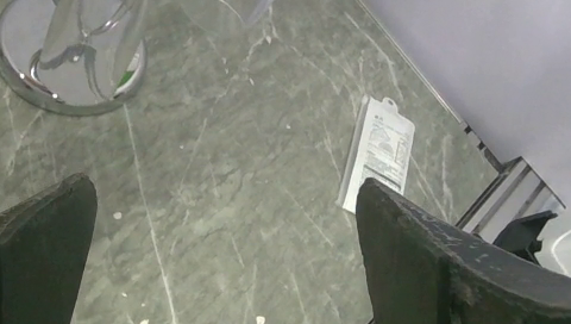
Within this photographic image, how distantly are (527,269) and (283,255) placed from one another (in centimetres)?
43.3

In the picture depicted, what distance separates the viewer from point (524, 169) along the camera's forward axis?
2.493 ft

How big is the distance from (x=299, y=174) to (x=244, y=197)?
0.07 metres

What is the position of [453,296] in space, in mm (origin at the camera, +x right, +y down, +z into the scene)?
(26, 21, 84)

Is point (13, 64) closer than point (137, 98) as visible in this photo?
Yes

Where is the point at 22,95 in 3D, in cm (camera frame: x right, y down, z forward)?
(-24.0, -6.0, 44.5)

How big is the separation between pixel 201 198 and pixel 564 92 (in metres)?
0.50

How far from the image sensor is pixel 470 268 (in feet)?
0.28

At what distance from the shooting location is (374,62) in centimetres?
70.7

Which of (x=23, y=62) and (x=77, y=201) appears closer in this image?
(x=77, y=201)

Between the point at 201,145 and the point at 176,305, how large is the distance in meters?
0.16

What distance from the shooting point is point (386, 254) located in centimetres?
12.3

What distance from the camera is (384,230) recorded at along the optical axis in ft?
0.40

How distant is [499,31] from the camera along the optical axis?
70.0cm

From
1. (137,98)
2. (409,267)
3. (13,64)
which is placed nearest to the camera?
(409,267)

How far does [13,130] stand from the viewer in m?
0.43

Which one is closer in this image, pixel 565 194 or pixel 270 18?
pixel 270 18

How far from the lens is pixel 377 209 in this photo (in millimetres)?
129

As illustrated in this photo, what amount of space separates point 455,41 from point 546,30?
0.12 metres

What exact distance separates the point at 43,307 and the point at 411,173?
0.58 meters

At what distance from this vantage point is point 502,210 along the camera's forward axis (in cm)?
69.8

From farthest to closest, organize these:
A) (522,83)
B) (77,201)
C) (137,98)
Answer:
1. (522,83)
2. (137,98)
3. (77,201)

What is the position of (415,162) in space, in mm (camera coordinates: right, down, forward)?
(162, -1, 661)
